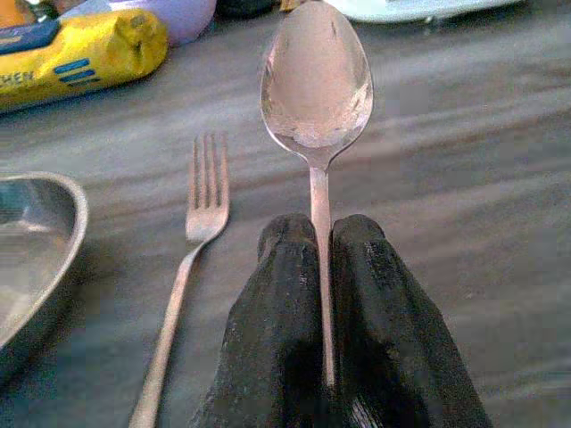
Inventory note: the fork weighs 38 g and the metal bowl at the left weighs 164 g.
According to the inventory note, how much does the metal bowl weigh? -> 164 g
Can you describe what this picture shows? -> A dark gripper holds a metal spoon above a grey, streaked surface, with a fork, part of a metal bowl and a yellow package nearby.
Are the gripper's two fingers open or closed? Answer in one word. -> Closed
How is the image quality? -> The image is somewhat grainy and soft.
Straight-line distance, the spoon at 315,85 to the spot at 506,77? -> About 181mm.
